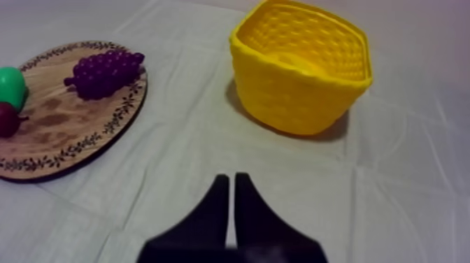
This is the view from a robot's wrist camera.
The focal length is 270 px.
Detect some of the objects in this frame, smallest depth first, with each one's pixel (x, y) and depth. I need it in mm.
1. round wooden board: [63, 131]; 304 mm
2. purple grape bunch: [96, 77]; 328 mm
3. yellow basket: [326, 45]; 446 mm

